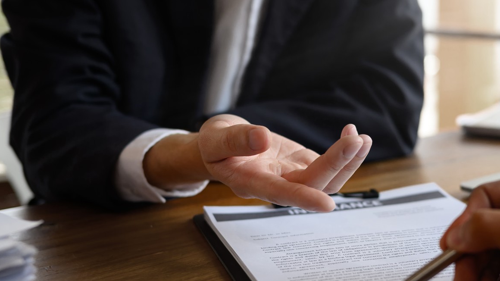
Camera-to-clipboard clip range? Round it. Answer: About 90 centimetres.
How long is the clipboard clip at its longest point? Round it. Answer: About 10 centimetres.
